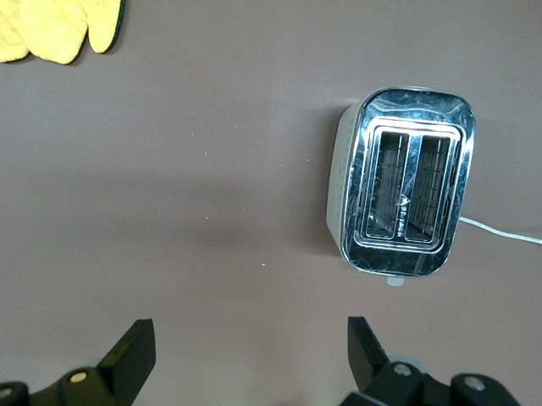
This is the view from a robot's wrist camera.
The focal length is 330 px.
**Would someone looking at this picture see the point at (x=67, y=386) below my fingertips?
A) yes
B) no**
A

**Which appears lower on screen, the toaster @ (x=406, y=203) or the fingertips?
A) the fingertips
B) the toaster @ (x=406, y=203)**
A

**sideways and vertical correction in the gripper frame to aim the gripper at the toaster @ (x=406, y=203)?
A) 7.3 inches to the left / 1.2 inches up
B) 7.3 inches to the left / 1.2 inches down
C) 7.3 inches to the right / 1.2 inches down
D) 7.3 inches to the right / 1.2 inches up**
D

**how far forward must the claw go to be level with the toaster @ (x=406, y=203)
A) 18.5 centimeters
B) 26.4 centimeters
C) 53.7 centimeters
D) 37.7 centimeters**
B

